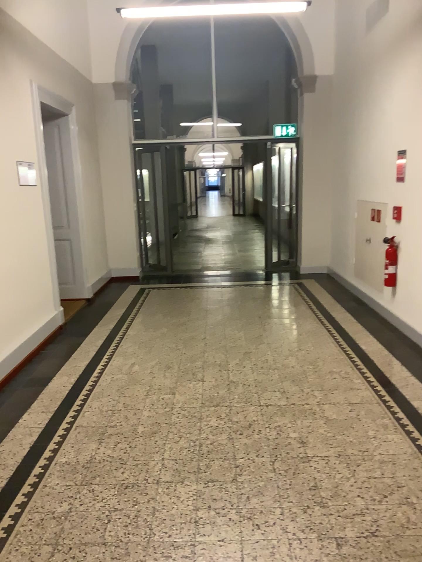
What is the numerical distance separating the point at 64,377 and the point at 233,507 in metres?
1.98

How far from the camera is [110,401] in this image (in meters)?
3.29

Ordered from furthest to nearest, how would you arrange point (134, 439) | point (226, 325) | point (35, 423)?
point (226, 325), point (35, 423), point (134, 439)

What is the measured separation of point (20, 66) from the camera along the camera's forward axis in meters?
4.19

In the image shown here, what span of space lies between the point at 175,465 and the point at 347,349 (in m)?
2.14

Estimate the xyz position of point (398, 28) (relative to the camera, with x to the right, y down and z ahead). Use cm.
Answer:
(177, -233, 440)

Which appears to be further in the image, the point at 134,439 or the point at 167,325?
the point at 167,325

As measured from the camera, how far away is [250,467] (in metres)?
2.49

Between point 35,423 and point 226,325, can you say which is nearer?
point 35,423

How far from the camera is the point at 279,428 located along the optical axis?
2.87 m

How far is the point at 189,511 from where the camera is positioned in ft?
7.15

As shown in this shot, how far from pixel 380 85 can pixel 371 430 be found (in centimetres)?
372

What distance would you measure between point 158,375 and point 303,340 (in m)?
1.45

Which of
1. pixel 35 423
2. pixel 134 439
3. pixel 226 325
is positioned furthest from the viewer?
pixel 226 325

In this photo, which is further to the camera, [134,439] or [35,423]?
[35,423]

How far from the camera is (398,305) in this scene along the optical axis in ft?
15.5

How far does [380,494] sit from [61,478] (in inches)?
63.4

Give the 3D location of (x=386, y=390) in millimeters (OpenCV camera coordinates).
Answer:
(1253, 823, 3309)

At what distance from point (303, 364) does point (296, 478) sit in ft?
4.94

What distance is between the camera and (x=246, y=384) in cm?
351

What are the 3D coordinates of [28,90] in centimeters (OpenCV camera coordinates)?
(-169, -172, 434)

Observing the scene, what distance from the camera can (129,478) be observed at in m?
2.42

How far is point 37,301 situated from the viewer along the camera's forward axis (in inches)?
172
